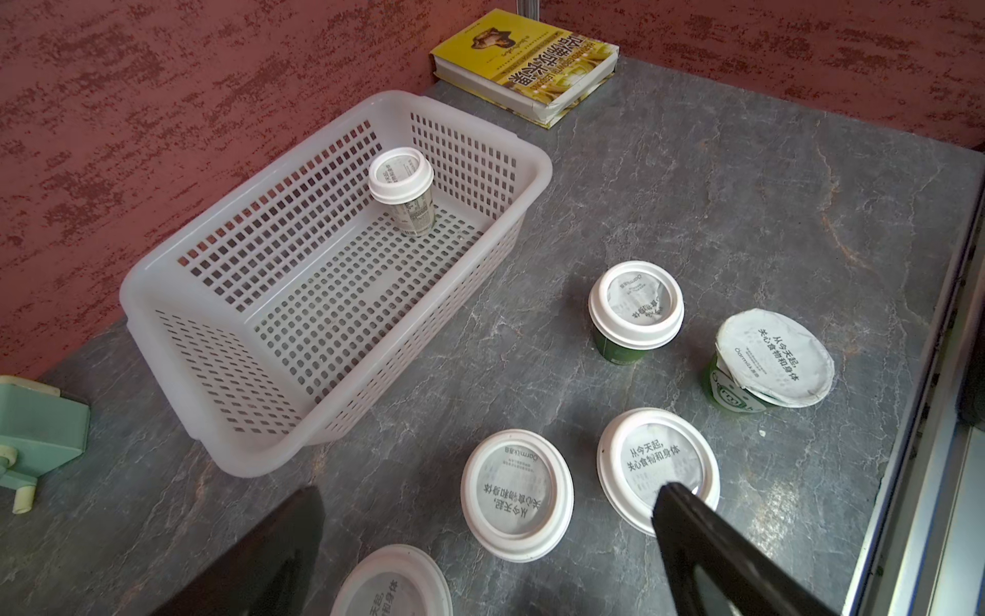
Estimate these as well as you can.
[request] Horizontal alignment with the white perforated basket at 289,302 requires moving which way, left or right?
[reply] left
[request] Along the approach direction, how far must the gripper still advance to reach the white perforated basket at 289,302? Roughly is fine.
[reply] 12 in
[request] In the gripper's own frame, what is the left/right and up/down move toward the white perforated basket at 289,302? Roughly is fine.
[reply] 9 in left, 4 in down
